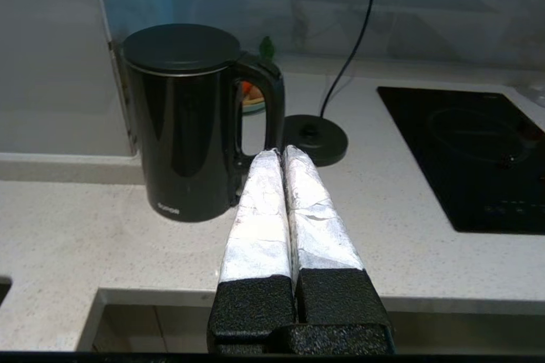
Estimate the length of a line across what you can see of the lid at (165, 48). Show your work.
Physical size: about 12.3 cm
Edge pixels: (123, 48), (239, 48)
Size in pixels = 239 - 123 = 116 px
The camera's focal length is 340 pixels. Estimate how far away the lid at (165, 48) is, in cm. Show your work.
Distance from the camera = focal length * physical size / size in pixels = 340 * 12.3 / 116 = 36.1 cm
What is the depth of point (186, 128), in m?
0.375
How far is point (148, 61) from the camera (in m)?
0.340
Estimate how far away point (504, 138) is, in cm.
67.0
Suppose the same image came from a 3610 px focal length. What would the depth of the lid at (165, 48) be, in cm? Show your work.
Distance from the camera = focal length * physical size / size in pixels = 3610 * 12.3 / 116 = 382.8 cm
